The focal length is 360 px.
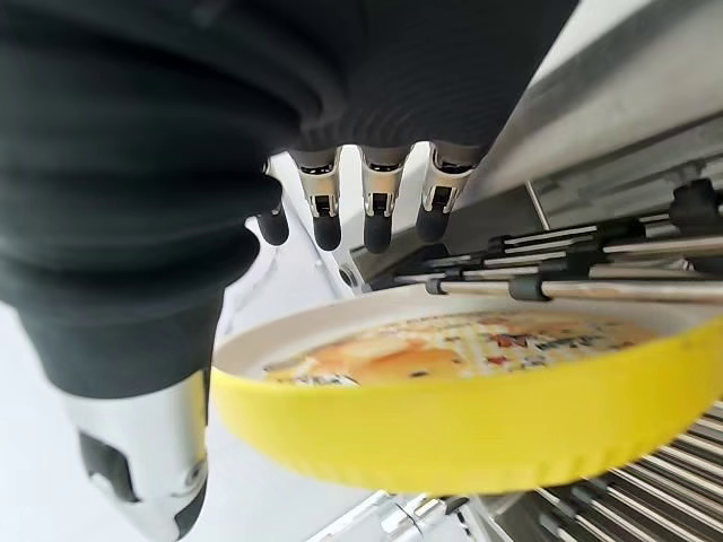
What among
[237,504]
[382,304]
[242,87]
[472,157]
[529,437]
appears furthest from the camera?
[237,504]

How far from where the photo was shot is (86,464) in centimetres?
6.8

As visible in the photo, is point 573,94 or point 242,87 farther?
point 573,94

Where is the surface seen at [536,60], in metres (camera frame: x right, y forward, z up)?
(0.036, 0.067, 0.044)

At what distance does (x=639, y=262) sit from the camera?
122 mm

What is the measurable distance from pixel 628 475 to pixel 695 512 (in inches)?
1.74

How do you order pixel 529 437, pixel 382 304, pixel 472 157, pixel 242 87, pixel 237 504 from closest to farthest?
pixel 242 87, pixel 529 437, pixel 472 157, pixel 382 304, pixel 237 504

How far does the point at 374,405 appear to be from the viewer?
0.304 ft

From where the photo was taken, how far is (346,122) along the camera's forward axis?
78mm

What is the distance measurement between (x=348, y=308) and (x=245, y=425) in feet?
0.403

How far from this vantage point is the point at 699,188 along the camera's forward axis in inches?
4.17

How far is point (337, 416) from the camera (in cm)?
9.7

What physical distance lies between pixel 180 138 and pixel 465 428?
8.4 centimetres

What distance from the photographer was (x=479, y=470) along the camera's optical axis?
0.289 feet

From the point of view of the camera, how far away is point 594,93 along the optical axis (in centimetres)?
10.7

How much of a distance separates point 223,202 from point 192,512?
0.072m

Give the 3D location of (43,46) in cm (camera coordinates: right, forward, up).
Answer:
(-2.9, 3.4, 2.4)

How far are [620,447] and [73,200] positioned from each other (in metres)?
0.123

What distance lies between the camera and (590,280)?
12.7 centimetres

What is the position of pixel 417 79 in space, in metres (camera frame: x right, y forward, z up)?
(0.014, 0.067, 0.040)

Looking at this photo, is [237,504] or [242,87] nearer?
[242,87]

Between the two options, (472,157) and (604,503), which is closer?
(472,157)

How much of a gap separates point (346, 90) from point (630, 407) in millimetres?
96
